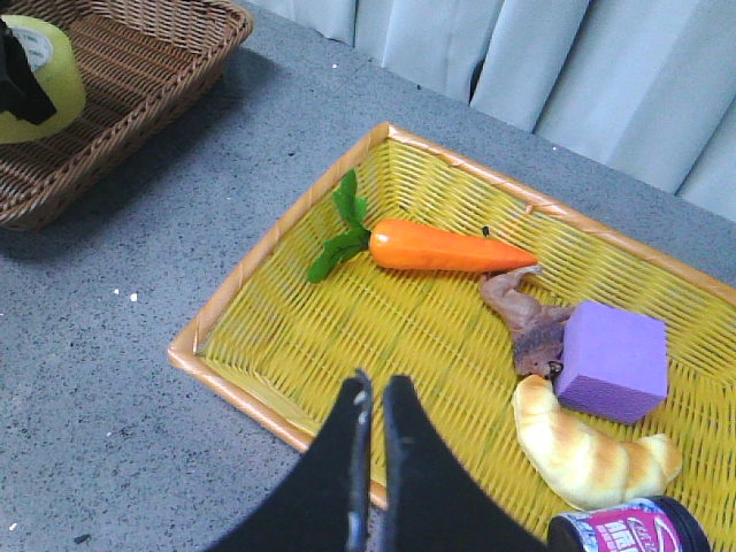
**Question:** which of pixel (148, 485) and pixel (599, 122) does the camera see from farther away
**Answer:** pixel (599, 122)

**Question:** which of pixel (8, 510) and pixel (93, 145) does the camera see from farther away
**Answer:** pixel (93, 145)

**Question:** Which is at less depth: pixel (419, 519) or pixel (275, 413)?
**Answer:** pixel (419, 519)

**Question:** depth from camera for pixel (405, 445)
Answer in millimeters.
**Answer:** 84

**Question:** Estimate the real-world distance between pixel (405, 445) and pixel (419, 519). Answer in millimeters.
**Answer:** 18

